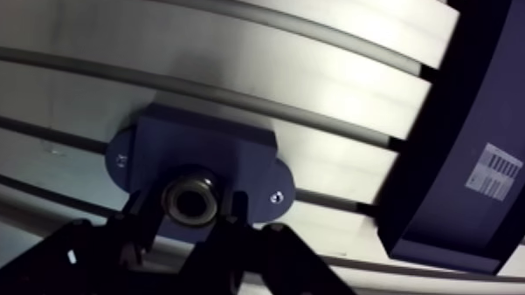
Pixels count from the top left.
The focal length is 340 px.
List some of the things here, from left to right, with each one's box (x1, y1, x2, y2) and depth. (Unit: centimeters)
1. blue mounting block: [106, 104, 295, 243], 17.0 cm
2. metal ring: [162, 173, 218, 227], 17.8 cm

